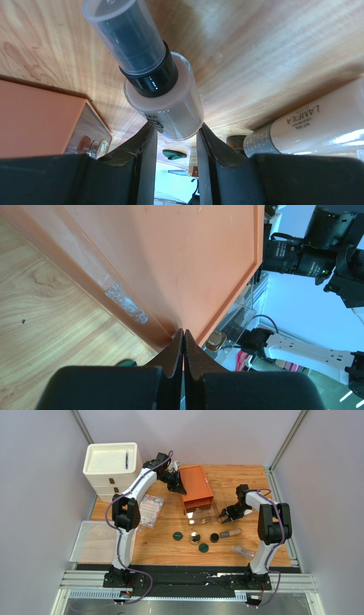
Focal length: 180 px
- Please report the distance between the fingertips and the small beige tube @ column 165, row 98. No need to be exact.
- 3 in
